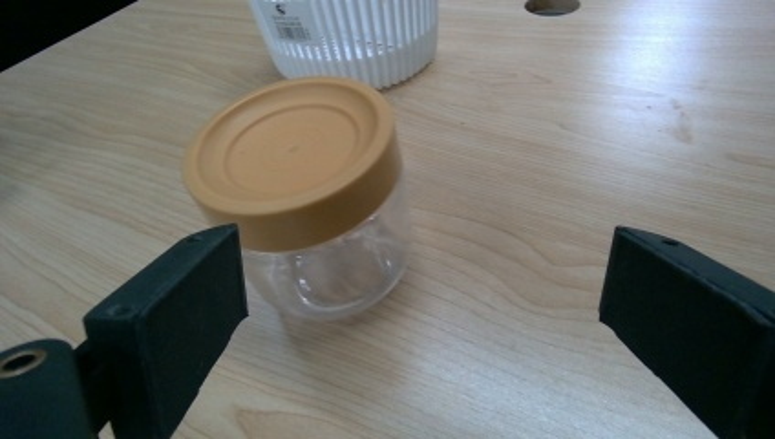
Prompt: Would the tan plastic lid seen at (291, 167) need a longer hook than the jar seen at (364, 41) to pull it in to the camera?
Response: No

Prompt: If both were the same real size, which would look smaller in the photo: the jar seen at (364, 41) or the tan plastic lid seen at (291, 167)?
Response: The jar

